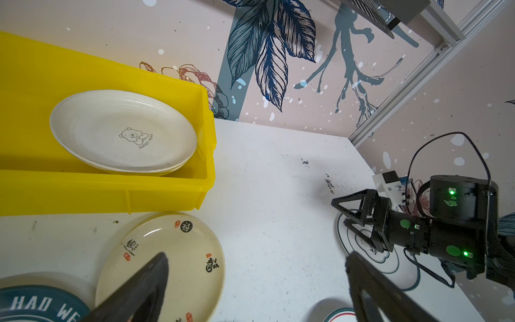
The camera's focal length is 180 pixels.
If I flick the cream bear plate seen at (120, 130) sideways toward whichever left-or-right border of the image is farthest, does it go right or left?
right
In a top-bottom mirrored copy of this photo, which side shows the plastic bin seen at (49, 182), right or left?
left
